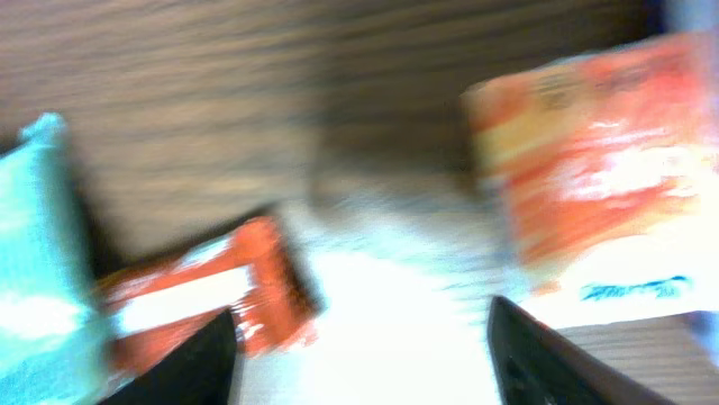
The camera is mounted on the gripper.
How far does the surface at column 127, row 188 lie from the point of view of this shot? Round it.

15 cm from the camera.

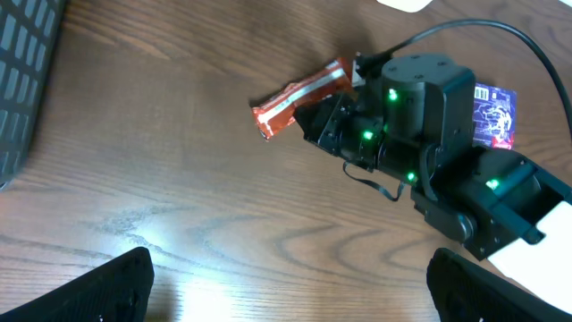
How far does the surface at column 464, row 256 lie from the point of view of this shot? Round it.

53 cm from the camera.

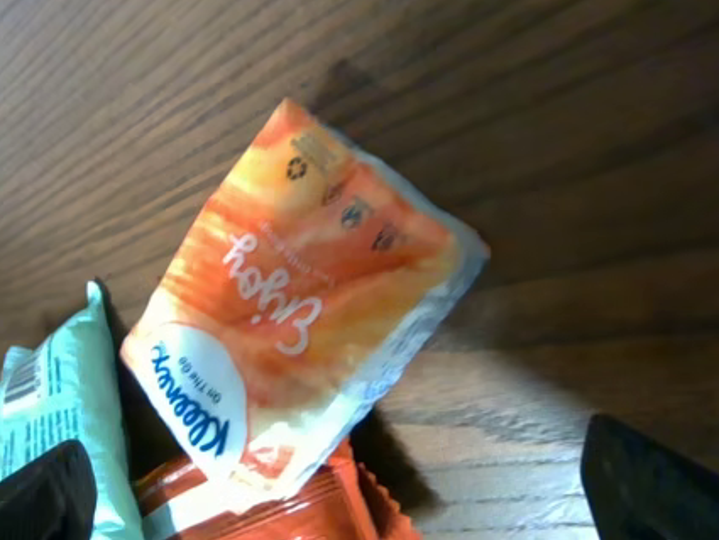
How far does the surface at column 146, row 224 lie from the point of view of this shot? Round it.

18 cm from the camera.

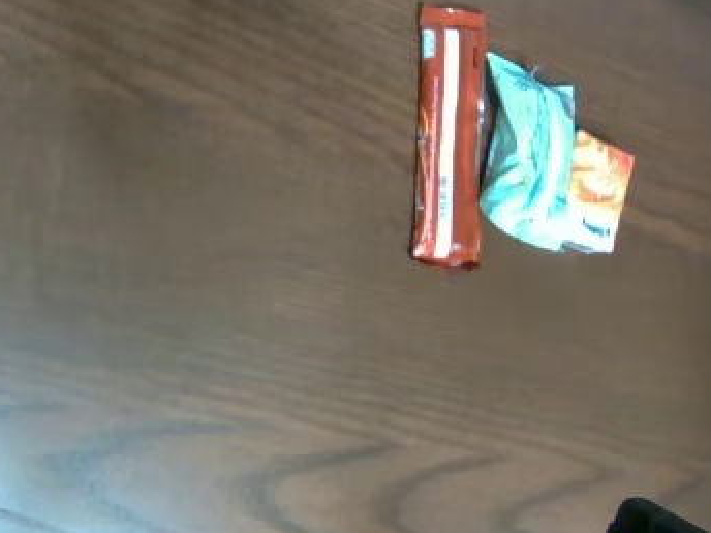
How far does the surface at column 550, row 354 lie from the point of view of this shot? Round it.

51 cm from the camera.

